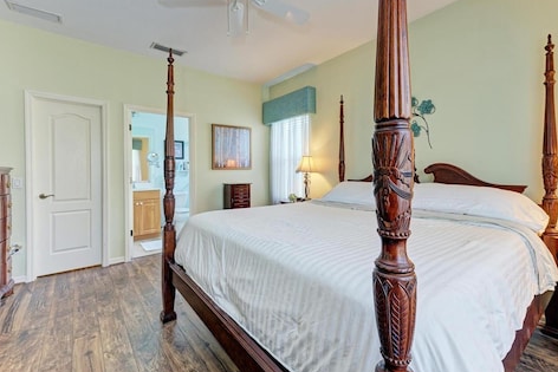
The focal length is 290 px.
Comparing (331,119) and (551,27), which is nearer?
(551,27)

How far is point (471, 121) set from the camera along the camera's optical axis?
2.49 metres

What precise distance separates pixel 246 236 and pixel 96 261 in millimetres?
2976

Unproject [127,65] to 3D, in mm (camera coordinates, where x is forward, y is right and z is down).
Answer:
(3650, -1950, -1564)

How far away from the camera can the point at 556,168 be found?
6.46 ft

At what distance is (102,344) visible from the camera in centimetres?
209

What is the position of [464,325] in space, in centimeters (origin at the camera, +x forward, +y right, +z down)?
(89, 56, 42)

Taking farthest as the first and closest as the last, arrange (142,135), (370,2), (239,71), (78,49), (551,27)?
(142,135) > (239,71) > (78,49) > (370,2) > (551,27)

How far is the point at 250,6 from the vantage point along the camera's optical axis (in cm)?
249

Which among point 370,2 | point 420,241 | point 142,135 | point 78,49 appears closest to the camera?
point 420,241

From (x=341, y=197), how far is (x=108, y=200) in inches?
111

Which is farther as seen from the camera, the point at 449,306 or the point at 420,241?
the point at 420,241

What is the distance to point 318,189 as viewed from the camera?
4.13 metres

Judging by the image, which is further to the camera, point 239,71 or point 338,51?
point 239,71

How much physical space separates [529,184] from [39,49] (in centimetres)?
487

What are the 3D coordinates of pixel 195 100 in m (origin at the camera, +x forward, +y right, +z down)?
(4.22, -1.23, -1.28)

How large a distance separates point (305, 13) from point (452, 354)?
2218mm

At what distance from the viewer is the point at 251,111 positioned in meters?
4.81

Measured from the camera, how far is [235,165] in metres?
4.68

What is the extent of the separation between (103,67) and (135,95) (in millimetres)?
452

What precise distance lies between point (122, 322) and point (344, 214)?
1946mm

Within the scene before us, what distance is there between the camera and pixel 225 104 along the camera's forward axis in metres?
4.52

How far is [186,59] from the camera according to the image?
3.84 m
